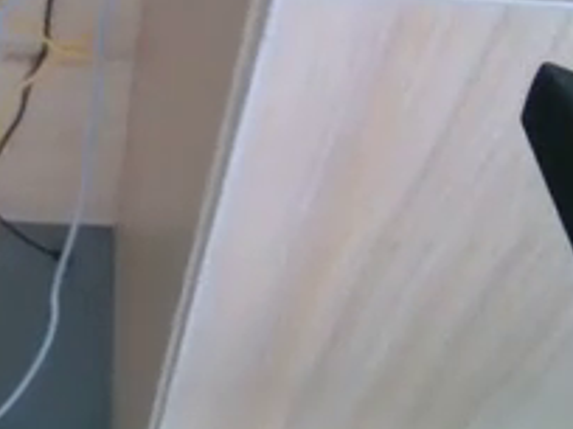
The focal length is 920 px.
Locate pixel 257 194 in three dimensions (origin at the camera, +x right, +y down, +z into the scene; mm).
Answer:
(-14, -7, 433)

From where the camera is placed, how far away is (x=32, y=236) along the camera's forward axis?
48.58 inches

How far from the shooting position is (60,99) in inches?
42.62

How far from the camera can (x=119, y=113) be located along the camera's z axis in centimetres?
110.5

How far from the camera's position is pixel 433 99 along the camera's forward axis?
1.285ft

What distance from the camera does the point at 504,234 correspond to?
471 mm

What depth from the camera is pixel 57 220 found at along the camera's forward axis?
4.092 ft

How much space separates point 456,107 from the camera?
398 millimetres

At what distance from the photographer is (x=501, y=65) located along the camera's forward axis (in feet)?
1.246

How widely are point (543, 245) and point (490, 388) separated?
0.469 ft

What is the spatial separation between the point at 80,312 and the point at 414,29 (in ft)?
2.971

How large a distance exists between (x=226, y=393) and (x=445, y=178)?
0.222 metres

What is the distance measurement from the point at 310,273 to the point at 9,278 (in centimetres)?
79.6

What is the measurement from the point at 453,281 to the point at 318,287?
65 millimetres

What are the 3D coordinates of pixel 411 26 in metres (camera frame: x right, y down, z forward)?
(0.044, -0.067, 0.360)

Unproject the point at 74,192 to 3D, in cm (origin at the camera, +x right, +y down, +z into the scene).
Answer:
(-27.2, -2.1, 120.7)

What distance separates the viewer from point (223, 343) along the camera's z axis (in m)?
0.537
